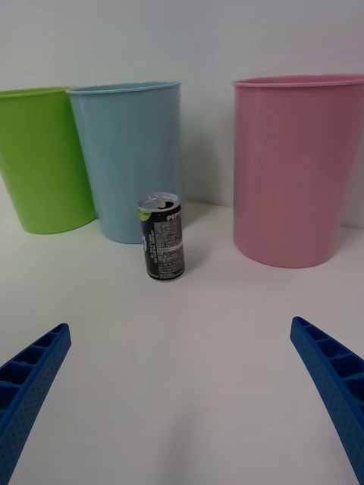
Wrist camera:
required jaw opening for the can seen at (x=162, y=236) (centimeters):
4.8
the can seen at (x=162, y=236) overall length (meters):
0.112
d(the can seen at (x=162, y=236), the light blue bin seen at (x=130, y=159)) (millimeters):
129
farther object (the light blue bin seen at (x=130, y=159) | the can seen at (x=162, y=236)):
light blue bin
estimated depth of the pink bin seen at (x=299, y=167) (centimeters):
32.5
